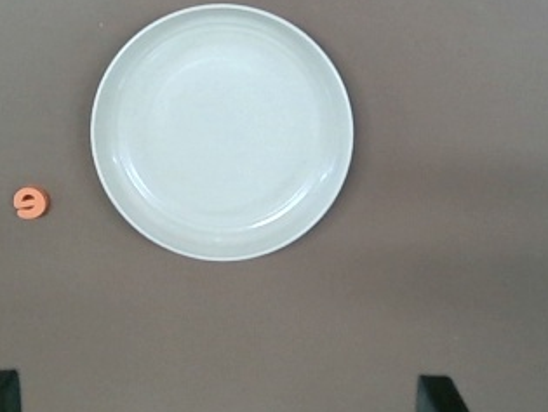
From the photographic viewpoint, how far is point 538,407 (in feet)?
1.979

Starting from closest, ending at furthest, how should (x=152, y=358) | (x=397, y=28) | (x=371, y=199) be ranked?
1. (x=397, y=28)
2. (x=371, y=199)
3. (x=152, y=358)

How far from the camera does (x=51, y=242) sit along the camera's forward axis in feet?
1.826

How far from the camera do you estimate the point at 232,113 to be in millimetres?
523

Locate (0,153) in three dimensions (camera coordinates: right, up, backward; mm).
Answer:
(-219, 42, -535)

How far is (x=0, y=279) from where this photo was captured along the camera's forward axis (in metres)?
0.565

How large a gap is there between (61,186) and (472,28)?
349mm

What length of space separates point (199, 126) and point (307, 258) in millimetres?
141

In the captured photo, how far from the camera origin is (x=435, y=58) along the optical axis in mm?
518

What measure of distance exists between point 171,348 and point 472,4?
0.374 m

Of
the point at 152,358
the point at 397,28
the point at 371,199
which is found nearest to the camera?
the point at 397,28

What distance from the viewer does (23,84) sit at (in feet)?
1.704

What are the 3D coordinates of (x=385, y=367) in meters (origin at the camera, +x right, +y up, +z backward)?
(0.095, -0.137, -0.591)

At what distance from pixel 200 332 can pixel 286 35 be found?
0.259m

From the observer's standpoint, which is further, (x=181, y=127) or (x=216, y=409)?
(x=216, y=409)

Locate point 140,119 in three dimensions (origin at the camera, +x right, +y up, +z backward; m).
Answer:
(-0.105, 0.068, -0.522)

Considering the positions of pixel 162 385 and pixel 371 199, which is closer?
pixel 371 199

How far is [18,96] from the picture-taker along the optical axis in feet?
1.713

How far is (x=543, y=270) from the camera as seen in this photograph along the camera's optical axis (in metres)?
0.568

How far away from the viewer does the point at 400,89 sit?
1.721 feet

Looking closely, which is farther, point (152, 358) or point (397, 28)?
point (152, 358)

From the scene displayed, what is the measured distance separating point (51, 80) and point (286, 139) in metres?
0.190

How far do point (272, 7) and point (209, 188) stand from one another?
5.92 inches
